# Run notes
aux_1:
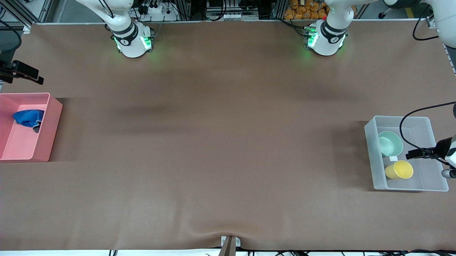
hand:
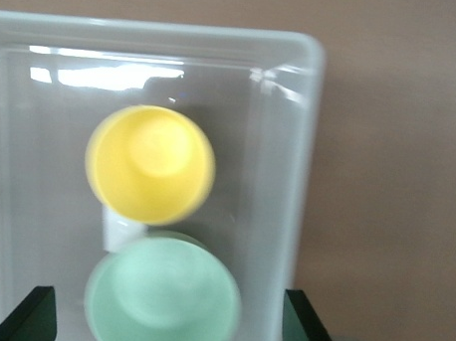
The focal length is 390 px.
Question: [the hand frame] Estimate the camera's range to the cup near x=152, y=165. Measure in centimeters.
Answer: 31.4

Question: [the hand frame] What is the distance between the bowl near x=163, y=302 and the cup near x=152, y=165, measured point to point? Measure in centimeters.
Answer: 13.1

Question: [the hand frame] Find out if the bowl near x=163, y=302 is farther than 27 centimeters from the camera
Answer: Yes

